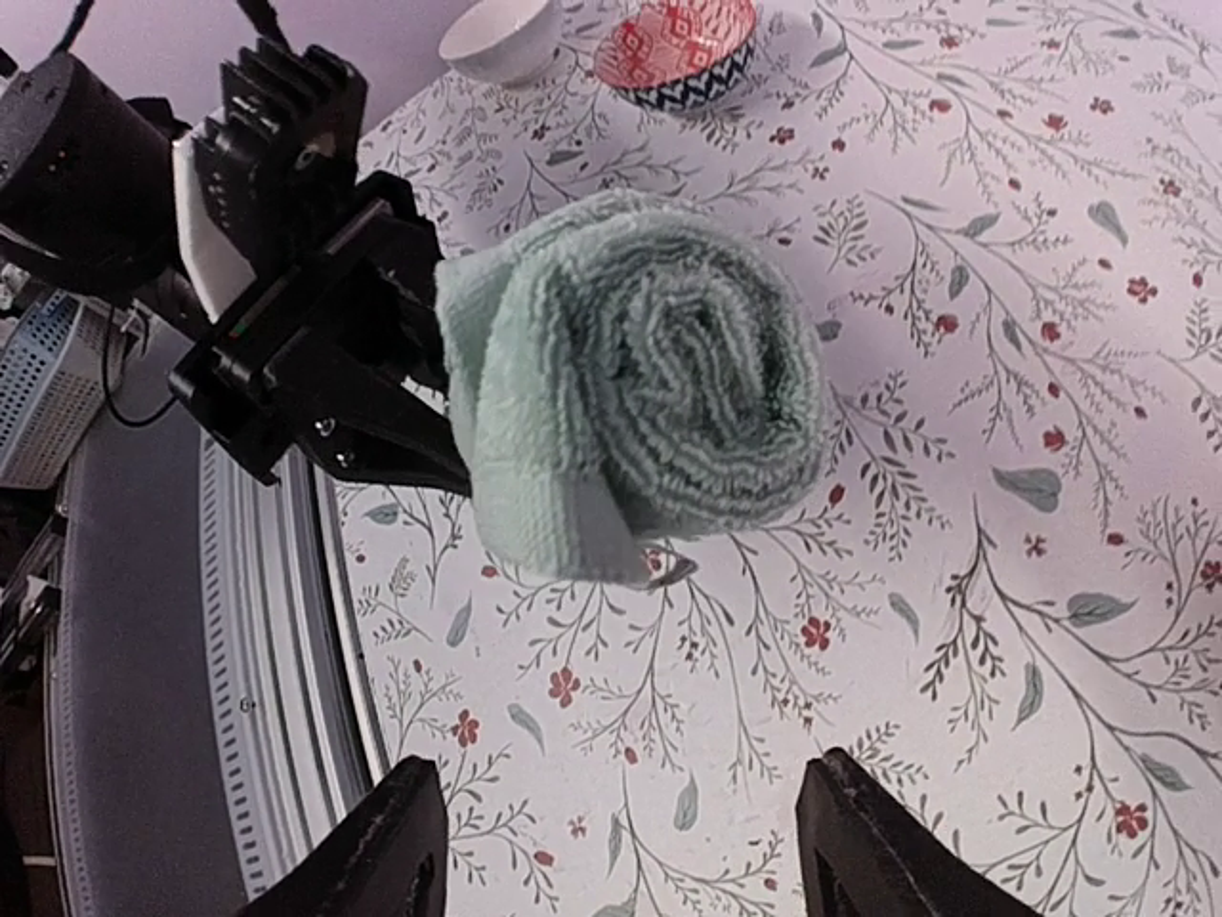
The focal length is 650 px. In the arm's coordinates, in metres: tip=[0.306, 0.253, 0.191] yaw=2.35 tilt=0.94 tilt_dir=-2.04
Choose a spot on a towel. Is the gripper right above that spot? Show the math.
Towel: pixel (634, 363)
Going straight down, the gripper lands at: (799, 745)
Error right in the picture ≈ 0.016 m (as if seen from straight overhead; perspective puts the point's pixel left of the landing spot)
Error up in the picture ≈ 0.055 m
Picture right, in the arm's axes = (cos(yaw), sin(yaw)) = (cos(2.35), sin(2.35)) = (-0.703, 0.711)
Picture up, in the arm's axes = (-sin(yaw), cos(yaw)) = (-0.711, -0.703)
Move = error right · picture right + error up · picture up = 0.016 · (-0.703, 0.711) + 0.055 · (-0.711, -0.703) = (-0.050, -0.027) m
New position = tip + move = (0.306, 0.253) + (-0.050, -0.027) = (0.256, 0.226) m
Distance to move = √((-0.050)² + (-0.027)²) = 0.057 m
Lined up (within 0.02 m)? 0.057 ≥ 0.02, so no
